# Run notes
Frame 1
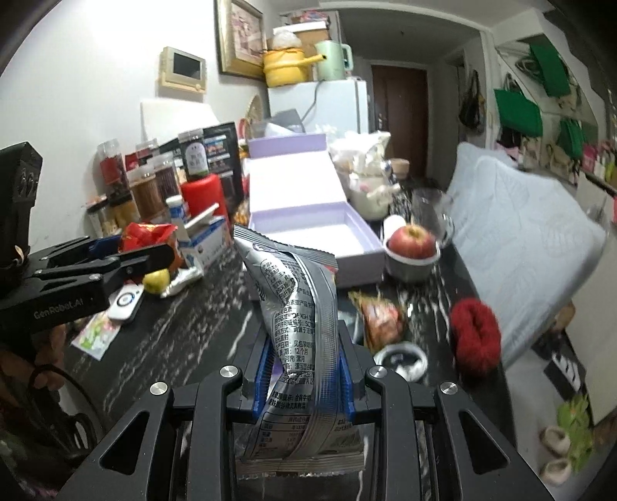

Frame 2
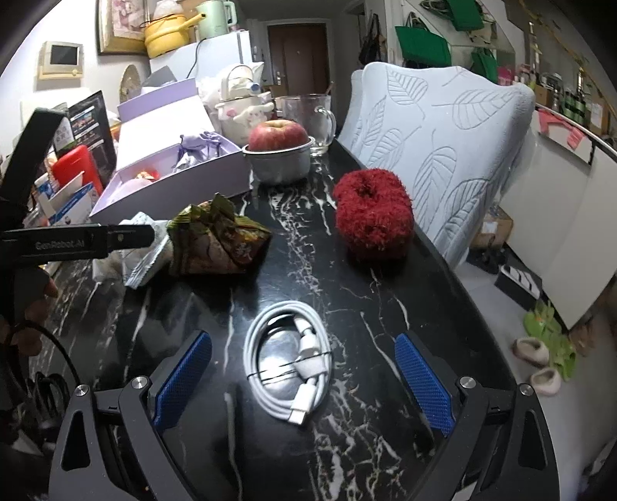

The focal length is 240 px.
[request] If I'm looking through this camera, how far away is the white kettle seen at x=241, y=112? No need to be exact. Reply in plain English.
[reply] About 0.39 metres from the camera.
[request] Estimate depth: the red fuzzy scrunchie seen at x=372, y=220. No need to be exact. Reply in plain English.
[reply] Estimated at 0.16 metres.
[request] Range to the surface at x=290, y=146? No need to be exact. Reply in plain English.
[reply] The surface at x=290, y=146 sits about 0.26 metres away.
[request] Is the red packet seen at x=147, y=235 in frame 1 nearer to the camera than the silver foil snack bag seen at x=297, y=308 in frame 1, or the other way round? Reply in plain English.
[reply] The nearer one is the silver foil snack bag.
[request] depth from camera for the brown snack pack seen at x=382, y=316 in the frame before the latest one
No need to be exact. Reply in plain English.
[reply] 0.26 metres from the camera.
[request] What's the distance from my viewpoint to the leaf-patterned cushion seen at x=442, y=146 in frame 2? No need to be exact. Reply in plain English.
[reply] Looks like 0.29 metres.
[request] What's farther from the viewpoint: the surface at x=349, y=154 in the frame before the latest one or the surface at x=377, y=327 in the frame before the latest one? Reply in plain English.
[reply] The surface at x=349, y=154 in the frame before the latest one sits farther back.
